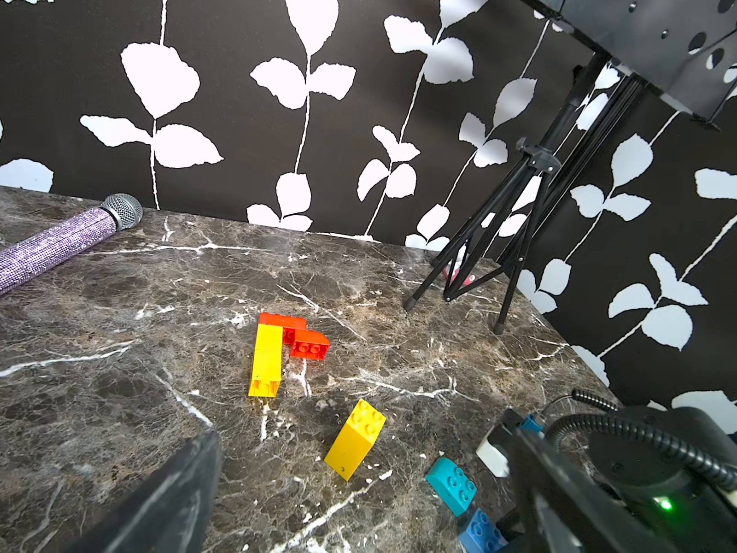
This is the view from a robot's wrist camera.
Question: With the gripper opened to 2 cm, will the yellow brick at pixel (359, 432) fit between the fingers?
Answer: nope

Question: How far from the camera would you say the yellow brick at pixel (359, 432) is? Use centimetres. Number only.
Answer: 29.1

